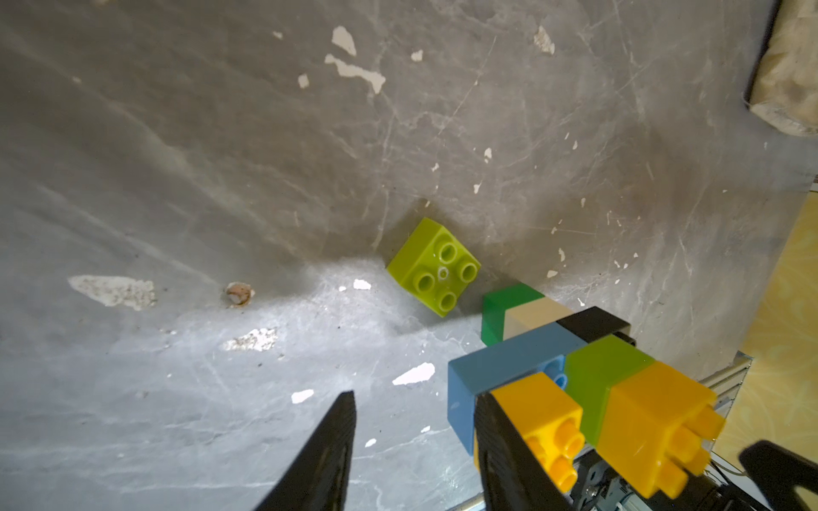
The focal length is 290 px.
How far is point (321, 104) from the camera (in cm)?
11.0
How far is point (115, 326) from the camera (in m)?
0.102
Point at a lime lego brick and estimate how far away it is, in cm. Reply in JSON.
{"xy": [433, 267], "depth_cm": 12.9}
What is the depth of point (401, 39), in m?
0.116
